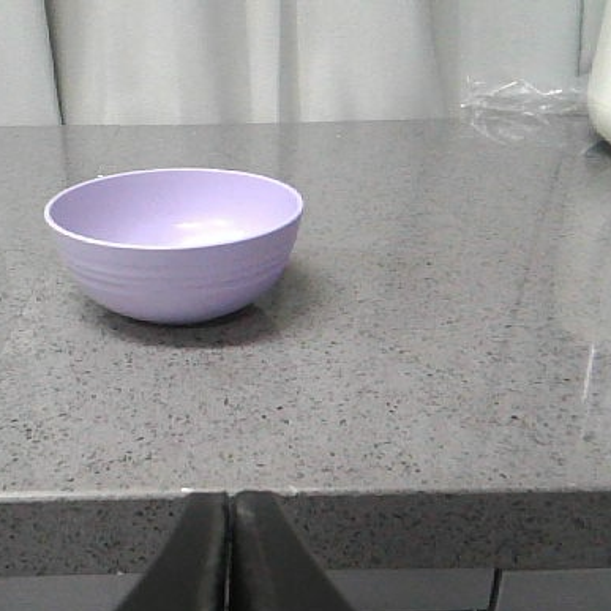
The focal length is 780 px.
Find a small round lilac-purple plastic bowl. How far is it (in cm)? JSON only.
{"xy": [182, 275], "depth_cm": 36.2}
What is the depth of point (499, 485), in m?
0.294
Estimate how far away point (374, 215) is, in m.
0.572
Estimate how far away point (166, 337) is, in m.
0.403
